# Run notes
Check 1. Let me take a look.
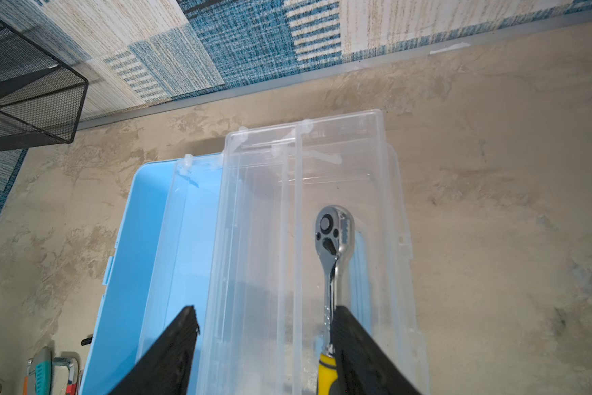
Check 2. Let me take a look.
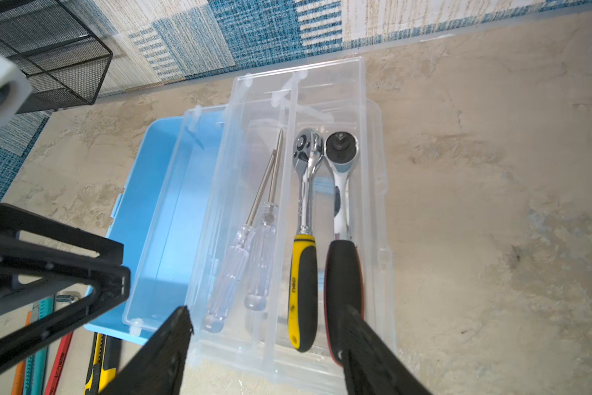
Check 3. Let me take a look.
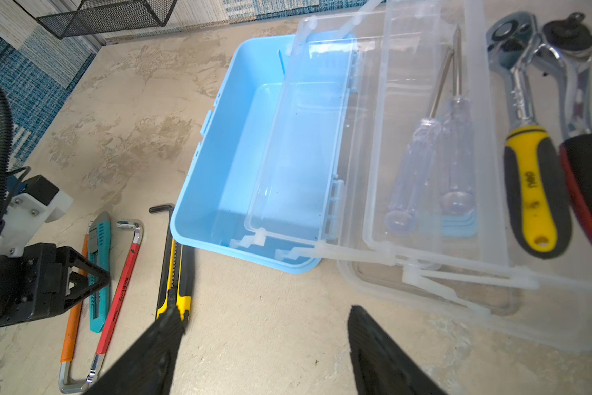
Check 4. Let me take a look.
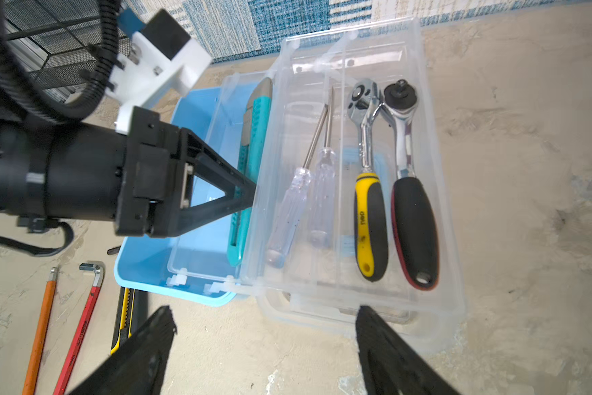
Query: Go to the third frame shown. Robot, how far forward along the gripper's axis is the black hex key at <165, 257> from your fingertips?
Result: Approx. 16.7 cm
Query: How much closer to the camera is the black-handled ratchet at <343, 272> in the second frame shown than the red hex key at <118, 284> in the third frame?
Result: 16.2 cm
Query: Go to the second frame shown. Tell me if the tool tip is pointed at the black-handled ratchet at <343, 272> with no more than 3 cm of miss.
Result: No
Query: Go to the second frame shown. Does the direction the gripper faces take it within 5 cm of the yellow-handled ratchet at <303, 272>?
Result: Yes
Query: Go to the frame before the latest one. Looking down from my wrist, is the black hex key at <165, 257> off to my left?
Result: Yes
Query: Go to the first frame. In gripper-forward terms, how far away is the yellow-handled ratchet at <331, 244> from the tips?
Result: Approx. 5.7 cm
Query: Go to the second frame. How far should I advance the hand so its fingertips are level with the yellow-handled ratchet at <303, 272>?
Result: Approx. 5.0 cm
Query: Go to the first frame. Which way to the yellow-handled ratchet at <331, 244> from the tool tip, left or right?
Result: Right
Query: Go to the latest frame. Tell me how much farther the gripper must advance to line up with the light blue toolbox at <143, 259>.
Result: Approx. 16.2 cm
